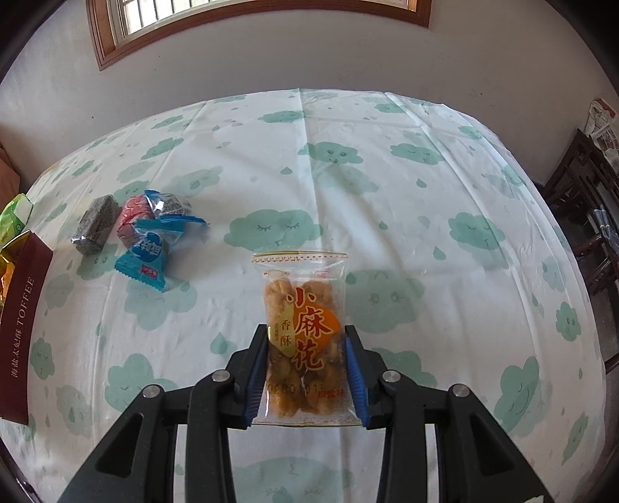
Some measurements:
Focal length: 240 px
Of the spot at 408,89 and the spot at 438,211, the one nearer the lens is the spot at 438,211.
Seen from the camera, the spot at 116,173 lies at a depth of 24.6 cm.
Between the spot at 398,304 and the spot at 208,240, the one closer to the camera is the spot at 398,304.
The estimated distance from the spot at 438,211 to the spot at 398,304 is 10.6 cm.
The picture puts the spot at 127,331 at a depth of 13.5 cm.
